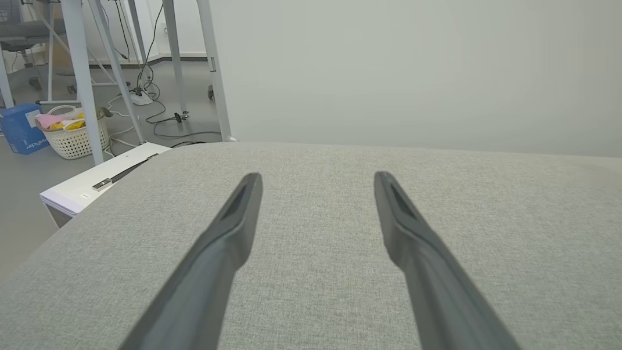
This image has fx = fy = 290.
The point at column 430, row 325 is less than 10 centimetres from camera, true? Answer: yep
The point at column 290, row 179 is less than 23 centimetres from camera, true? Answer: nope
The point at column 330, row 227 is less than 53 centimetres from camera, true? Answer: yep
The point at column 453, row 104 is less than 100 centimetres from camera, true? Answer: yep
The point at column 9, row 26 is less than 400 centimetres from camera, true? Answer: yep
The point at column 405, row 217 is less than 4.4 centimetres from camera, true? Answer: nope
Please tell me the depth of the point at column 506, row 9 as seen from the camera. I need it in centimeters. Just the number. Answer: 50.5
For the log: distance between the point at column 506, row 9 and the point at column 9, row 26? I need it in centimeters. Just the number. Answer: 271.6
